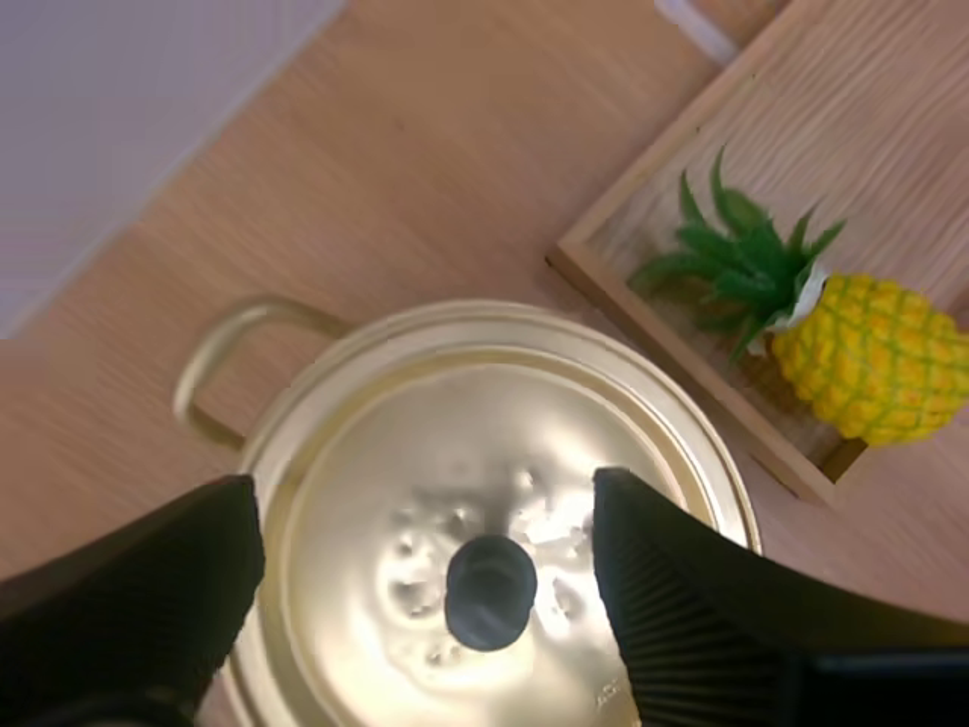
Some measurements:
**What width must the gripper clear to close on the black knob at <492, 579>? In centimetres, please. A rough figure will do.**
Just about 2 cm.

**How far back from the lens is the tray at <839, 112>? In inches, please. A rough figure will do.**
Somewhere near 10 in.

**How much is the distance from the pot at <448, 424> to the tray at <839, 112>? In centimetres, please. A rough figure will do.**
Just about 23 cm.

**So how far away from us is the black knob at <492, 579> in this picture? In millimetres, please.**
Its depth is about 157 mm.

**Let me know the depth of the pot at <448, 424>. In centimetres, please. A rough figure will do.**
Close to 19 cm.

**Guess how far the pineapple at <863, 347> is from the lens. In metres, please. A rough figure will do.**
Approximately 0.21 m.

